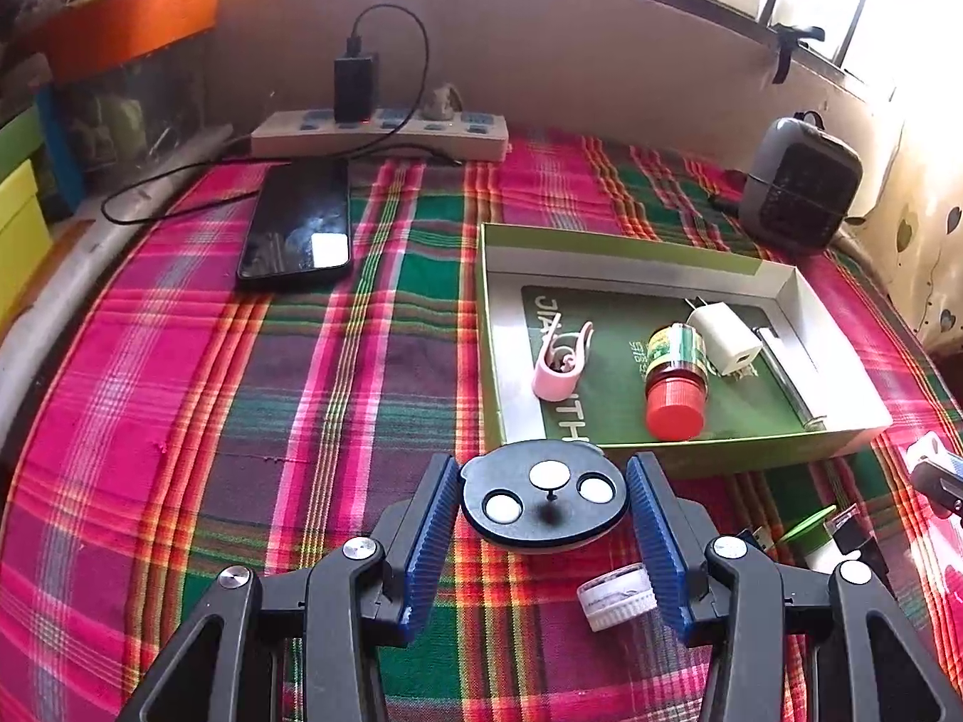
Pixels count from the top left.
Q: If one sentence says the white charger plug is not left of centre and another says the white charger plug is not right of centre, which sentence is wrong, the second or the first?
[1] the first
[2] the second
A: 2
Q: If the black round disc were moved slightly rightward in the frame, would it get farther from the white charger plug in the image?
[1] no
[2] yes
A: 1
Q: If the arm swaps the places of the black round disc and the phone, which way does the black round disc travel in the image, right or left?
[1] left
[2] right
A: 1
Q: Using a camera frame where z increases straight out from the lens, is the z value of the white charger plug smaller than that of the black round disc?
[1] no
[2] yes
A: 1
Q: Reading the picture as a north-up map, is the white charger plug further south than the black round disc?
[1] yes
[2] no
A: 2
